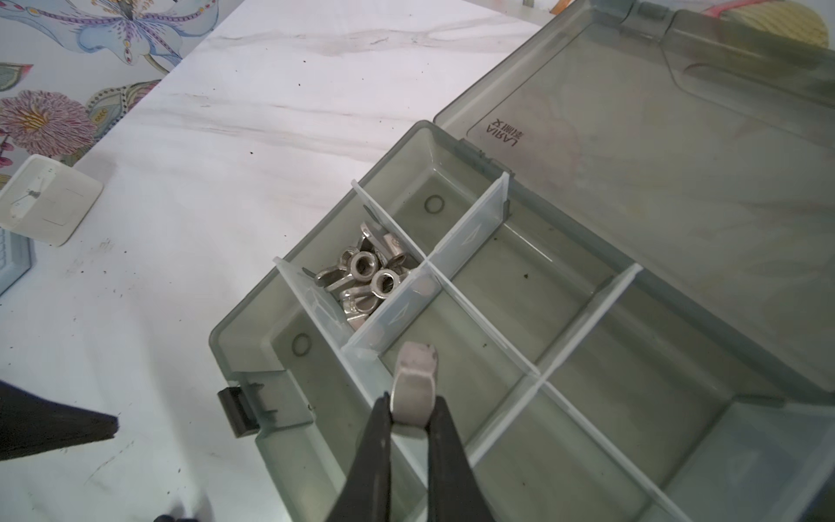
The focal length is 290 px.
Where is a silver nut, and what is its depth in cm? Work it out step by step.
Location: (415, 368)
Edges: (393, 381), (436, 388)
Size in pixels = sqrt((436 - 393)^2 + (388 - 381)^2) = 44 px
True size ≈ 1.2 cm
Depth = focal length * true size / size in pixels = 290 * 1.2 / 44 = 7.9 cm
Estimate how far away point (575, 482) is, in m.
0.149
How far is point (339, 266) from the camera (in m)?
0.209
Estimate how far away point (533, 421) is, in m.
0.162
